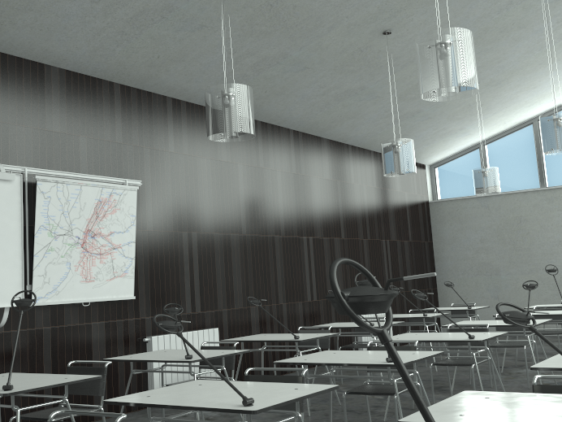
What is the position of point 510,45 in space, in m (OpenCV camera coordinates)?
(3.01, -2.18, 9.43)

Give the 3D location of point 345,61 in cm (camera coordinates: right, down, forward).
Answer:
(76, -175, 841)

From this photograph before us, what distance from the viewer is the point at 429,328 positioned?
1304cm

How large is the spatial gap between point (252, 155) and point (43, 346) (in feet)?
12.6

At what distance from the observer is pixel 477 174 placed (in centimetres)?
1013

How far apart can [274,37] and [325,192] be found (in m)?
3.54

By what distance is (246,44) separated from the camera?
24.1 ft

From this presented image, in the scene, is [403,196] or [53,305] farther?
[403,196]

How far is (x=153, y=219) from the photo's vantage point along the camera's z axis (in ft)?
24.5

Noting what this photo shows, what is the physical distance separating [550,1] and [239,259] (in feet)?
15.8

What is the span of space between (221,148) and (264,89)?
86 centimetres

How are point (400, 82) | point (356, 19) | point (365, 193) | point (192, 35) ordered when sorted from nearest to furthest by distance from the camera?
1. point (192, 35)
2. point (356, 19)
3. point (400, 82)
4. point (365, 193)

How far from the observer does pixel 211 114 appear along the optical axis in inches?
206

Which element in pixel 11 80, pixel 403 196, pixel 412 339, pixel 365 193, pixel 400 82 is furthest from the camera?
pixel 403 196

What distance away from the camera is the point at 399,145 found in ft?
25.0

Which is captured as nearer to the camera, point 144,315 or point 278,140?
point 144,315

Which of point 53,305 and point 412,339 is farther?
point 53,305

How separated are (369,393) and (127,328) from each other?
2992 mm

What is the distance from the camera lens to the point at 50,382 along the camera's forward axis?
13.9 ft

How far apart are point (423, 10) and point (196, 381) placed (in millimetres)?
5352

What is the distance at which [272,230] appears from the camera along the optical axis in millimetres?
9254

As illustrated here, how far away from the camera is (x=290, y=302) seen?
30.9ft

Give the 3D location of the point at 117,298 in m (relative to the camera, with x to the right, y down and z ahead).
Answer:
(-1.55, 0.82, 6.85)
